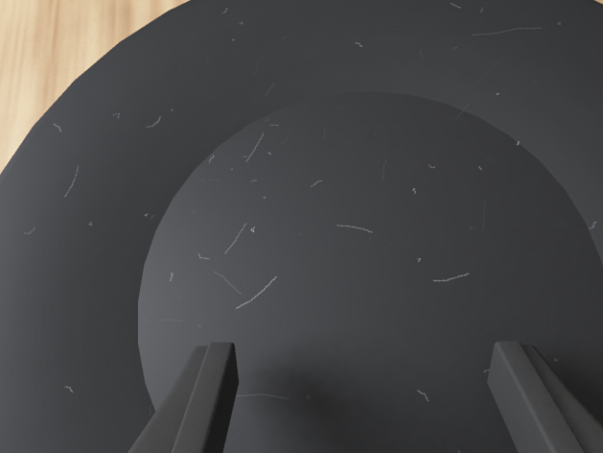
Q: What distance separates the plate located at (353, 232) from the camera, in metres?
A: 0.144 m
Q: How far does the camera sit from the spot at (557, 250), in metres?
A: 0.133 m
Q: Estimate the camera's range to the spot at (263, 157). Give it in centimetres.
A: 15.9 cm
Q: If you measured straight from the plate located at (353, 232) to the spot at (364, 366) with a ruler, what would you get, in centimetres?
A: 4.1 cm
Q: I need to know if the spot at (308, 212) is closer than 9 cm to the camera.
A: No
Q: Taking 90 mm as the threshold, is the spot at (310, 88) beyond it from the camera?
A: Yes
